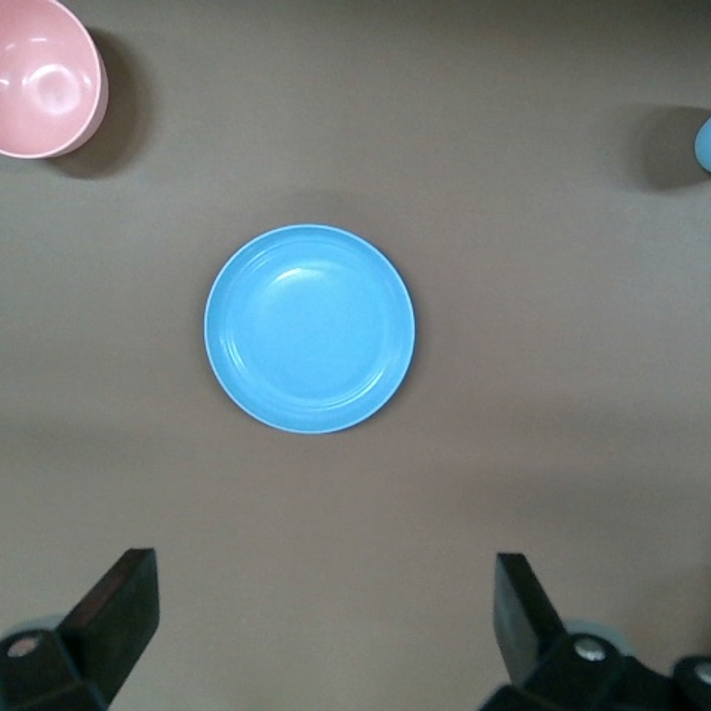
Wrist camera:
How far must I translate sideways so my jaws align with the blue plate at (308, 314)? No need to be exact. Left by 44 mm
Robot, how far forward along the gripper's pointing direction is the blue plate at (308, 314) from your fingertips? No need to be exact. 402 mm
Tell me the up/down offset of the blue plate at (308, 314) relative to the end effector's line of sight in the wrist image. No need to be exact. Up by 55 mm
